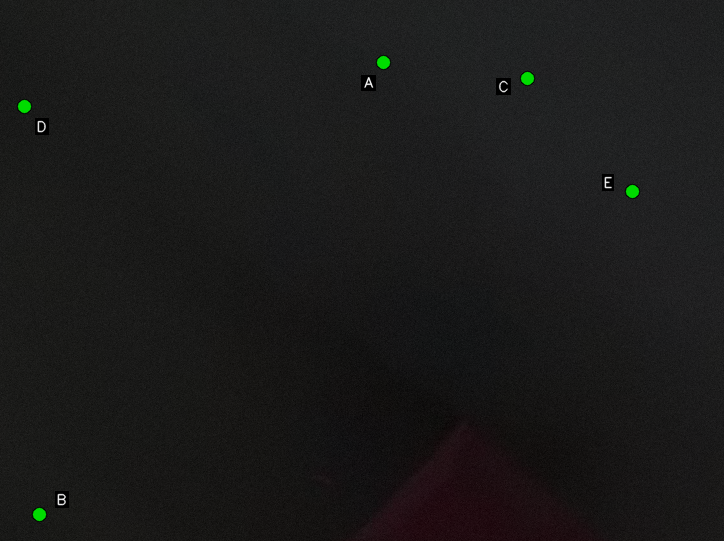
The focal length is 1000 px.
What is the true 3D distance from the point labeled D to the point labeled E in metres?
0.179
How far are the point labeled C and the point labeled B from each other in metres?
0.201
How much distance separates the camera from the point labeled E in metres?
0.288
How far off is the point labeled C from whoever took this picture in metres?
0.290
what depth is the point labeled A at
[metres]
0.296
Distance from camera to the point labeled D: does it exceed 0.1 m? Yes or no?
Yes.
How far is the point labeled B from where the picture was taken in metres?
0.320
